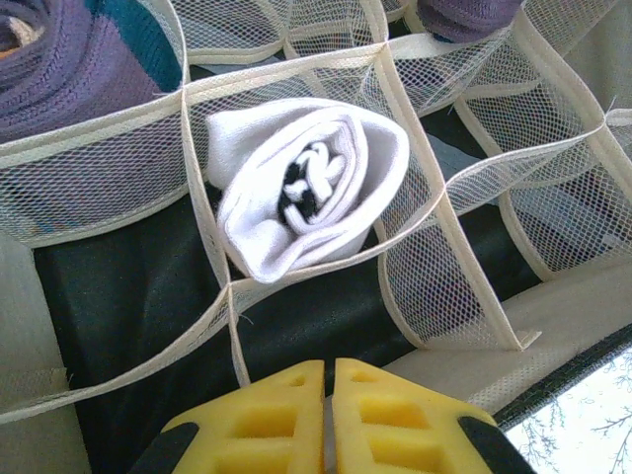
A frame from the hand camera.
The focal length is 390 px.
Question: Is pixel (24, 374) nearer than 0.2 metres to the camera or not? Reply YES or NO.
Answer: YES

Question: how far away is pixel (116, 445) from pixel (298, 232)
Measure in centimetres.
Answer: Best guess: 12.4 centimetres.

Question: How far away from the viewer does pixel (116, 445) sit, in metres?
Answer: The camera is 0.158 metres from pixel (116, 445).

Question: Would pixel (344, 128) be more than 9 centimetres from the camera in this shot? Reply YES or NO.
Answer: YES

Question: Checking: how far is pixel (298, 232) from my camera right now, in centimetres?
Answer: Estimated at 11.9 centimetres.

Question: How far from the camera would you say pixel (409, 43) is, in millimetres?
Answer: Its depth is about 158 millimetres.

